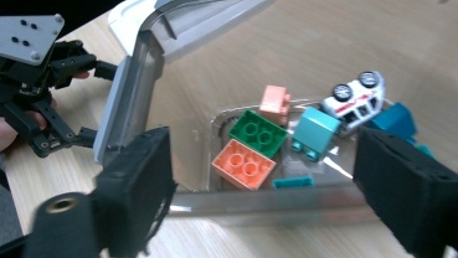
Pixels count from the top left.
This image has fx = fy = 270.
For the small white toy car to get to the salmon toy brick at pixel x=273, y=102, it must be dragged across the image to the left.
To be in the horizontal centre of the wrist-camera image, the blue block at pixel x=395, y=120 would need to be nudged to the left.
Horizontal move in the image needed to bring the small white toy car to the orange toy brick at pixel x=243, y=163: left.
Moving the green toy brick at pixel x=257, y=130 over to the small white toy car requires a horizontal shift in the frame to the right.
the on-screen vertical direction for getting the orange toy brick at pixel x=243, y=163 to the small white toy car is up
